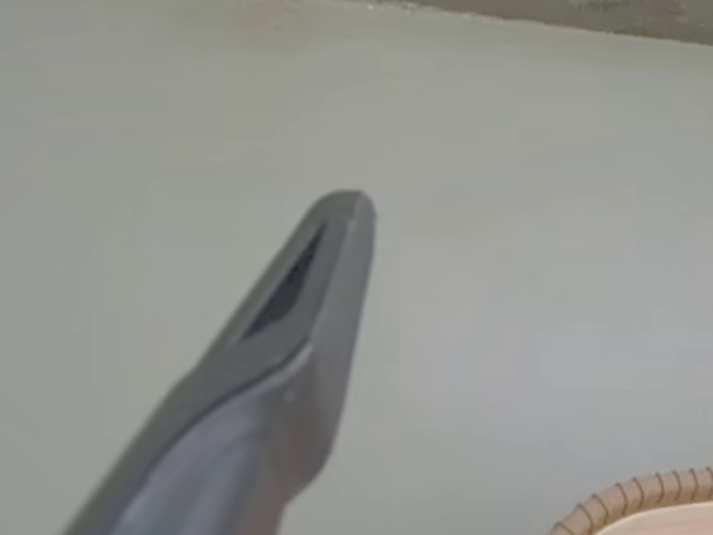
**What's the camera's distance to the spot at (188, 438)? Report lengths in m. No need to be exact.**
0.08 meters

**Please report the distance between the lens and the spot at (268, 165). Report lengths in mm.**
542 millimeters

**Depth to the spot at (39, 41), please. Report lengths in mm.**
584 millimeters

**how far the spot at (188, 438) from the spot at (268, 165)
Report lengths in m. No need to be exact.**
0.47 meters

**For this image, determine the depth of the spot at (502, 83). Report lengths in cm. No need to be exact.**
59 centimeters

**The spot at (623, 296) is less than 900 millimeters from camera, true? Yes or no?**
yes

